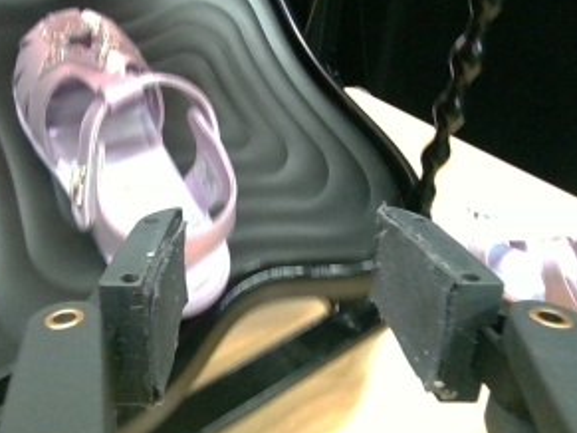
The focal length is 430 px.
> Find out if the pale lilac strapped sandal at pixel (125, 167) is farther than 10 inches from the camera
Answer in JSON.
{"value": false}
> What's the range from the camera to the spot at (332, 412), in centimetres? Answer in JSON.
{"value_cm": 28.6}
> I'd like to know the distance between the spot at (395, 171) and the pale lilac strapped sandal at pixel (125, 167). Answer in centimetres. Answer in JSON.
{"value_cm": 17.0}
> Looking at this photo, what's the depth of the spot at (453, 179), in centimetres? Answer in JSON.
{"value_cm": 50.6}
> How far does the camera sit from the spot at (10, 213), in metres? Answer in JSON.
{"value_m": 0.209}
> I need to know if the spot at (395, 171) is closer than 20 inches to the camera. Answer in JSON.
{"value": true}
